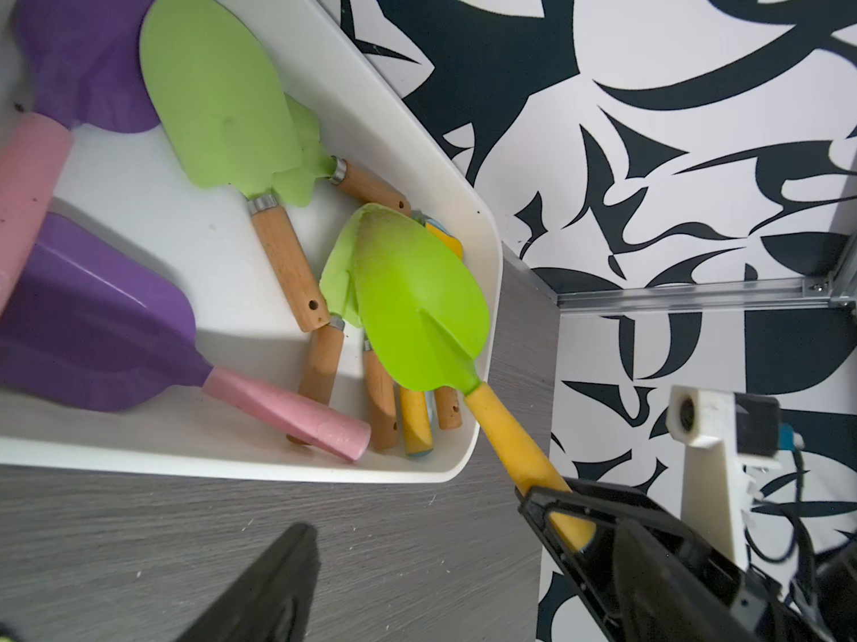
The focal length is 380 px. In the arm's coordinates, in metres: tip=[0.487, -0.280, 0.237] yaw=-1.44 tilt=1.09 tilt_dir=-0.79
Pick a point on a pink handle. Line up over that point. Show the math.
Pink handle: pixel (280, 407)
Where the gripper would land: (198, 469)
Error right in the image ≈ 0.050 m
Error up in the image ≈ 0.022 m
Image right, in the arm's axes = (cos(yaw), sin(yaw)) = (cos(-1.44), sin(-1.44)) = (0.130, -0.991)
Image up, in the arm's axes = (-sin(yaw), cos(yaw)) = (0.991, 0.130)
Move = error right × image right + error up × image up = 0.050 × (0.130, -0.991) + 0.022 × (0.991, 0.130) = (0.028, -0.047) m
Goal = tip + move = (0.487, -0.280) + (0.028, -0.047) = (0.515, -0.327) m
Length of the move = √(0.028² + (-0.047)²) = 0.055 m
Already lined up (within 0.02 m)? 0.055 ≥ 0.02, so no
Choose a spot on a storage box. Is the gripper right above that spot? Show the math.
Storage box: pixel (128, 193)
Where the gripper would land: (198, 469)
Error right in the image ≈ -0.017 m
Error up in the image ≈ 0.128 m
Image right, in the arm's axes = (cos(yaw), sin(yaw)) = (cos(-1.44), sin(-1.44)) = (0.130, -0.991)
Image up, in the arm's axes = (-sin(yaw), cos(yaw)) = (0.991, 0.130)
Move = error right × image right + error up × image up = -0.017 × (0.130, -0.991) + 0.128 × (0.991, 0.130) = (0.125, 0.033) m
Goal = tip + move = (0.487, -0.280) + (0.125, 0.033) = (0.612, -0.247) m
Length of the move = √(0.125² + 0.033²) = 0.129 m
Lined up (within 0.02 m)? 0.129 ≥ 0.02, so no
